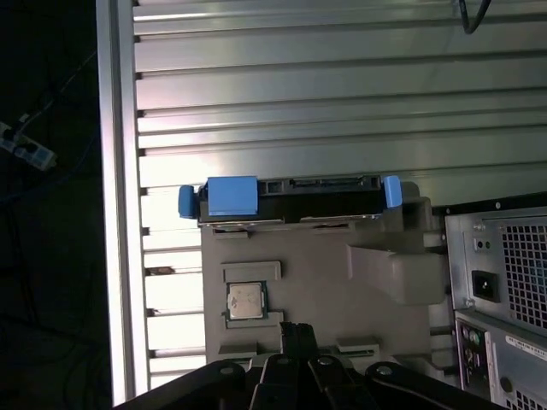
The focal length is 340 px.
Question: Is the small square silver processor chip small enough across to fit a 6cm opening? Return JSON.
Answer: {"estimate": true}

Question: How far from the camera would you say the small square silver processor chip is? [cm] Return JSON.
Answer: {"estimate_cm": 31.6}

